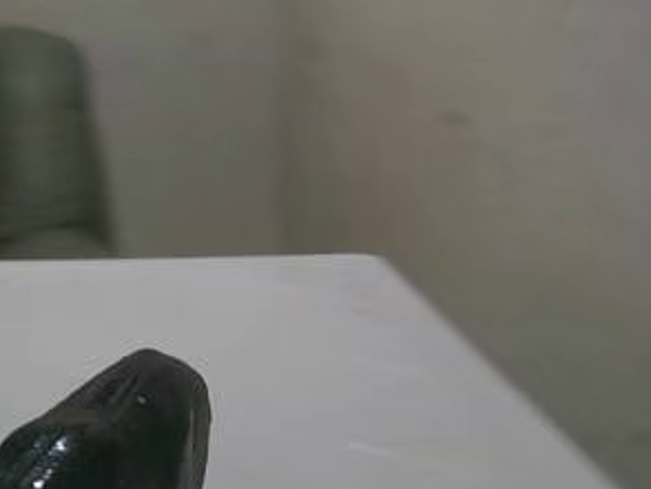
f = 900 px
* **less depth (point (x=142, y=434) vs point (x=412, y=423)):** point (x=142, y=434)
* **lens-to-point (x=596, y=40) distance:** 78 centimeters
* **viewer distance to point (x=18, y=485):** 7 centimeters
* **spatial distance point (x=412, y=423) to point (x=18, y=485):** 43 centimeters
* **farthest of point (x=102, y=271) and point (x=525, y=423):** point (x=102, y=271)
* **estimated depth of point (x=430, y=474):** 43 centimeters
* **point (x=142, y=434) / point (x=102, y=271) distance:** 83 centimeters
